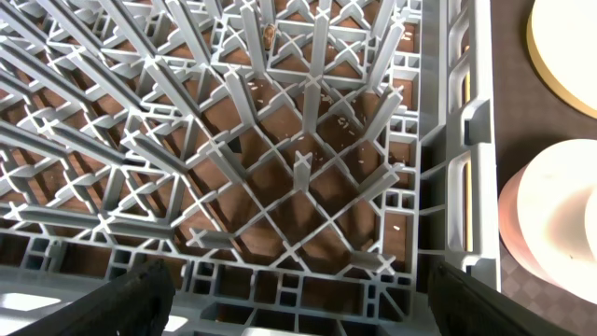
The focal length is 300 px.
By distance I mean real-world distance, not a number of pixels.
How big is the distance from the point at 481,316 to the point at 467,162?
0.501ft

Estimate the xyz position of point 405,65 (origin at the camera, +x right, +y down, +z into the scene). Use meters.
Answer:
(0.101, -0.100, 0.294)

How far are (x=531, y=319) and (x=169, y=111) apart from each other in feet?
0.94

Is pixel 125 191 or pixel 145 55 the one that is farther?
pixel 145 55

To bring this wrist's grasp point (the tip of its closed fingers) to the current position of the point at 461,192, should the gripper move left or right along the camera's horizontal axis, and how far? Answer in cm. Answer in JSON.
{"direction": "right", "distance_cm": 10.9}

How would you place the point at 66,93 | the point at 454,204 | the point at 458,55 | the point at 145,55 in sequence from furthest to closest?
the point at 145,55, the point at 66,93, the point at 458,55, the point at 454,204

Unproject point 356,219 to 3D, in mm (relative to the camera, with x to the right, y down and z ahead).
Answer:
(47, 44, 259)

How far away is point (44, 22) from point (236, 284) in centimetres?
32.5

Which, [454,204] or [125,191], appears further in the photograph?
[125,191]

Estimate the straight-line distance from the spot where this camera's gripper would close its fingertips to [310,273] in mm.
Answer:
153

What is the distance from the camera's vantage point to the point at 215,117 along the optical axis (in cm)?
28.1

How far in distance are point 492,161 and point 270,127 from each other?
0.586ft

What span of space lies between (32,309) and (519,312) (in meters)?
0.24

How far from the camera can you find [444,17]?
0.832ft

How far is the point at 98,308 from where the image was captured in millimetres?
64

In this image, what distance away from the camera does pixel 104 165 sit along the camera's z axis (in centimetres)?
26.9

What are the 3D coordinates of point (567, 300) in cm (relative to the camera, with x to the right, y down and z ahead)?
(21.8, 10.8, 24.6)

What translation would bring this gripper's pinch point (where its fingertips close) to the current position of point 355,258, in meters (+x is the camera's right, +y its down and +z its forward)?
(0.044, 0.037, 0.145)

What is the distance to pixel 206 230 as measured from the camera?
254mm

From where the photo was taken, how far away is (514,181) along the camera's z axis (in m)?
0.23

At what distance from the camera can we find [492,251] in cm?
16.1

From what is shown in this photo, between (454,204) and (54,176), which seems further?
(54,176)

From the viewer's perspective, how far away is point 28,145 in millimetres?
234

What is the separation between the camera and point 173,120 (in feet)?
0.89

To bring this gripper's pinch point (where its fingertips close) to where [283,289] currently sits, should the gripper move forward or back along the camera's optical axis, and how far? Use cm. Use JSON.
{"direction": "forward", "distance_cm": 14.3}

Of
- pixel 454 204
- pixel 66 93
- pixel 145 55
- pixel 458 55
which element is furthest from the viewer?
pixel 145 55

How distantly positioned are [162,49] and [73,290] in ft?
0.71
